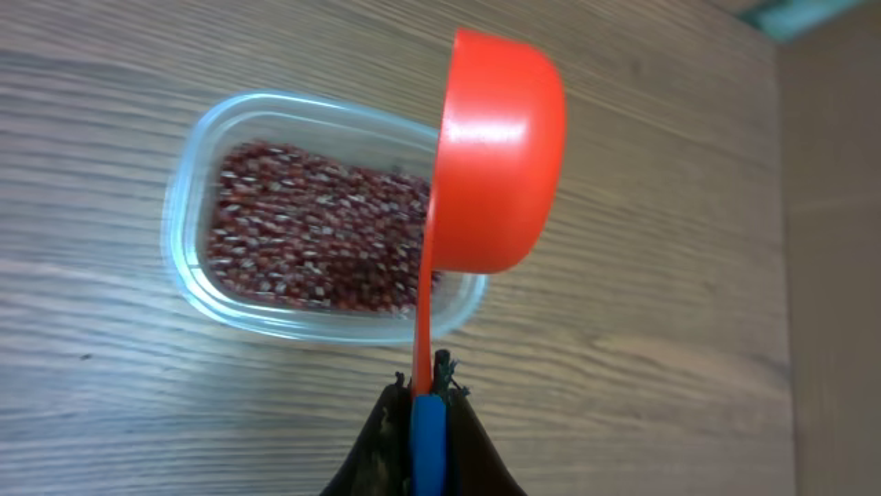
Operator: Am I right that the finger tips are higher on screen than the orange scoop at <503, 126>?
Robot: no
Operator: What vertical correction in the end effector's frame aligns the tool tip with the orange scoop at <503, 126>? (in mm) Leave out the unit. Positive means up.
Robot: 53
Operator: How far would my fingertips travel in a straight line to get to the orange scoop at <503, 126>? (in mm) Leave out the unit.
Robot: 65
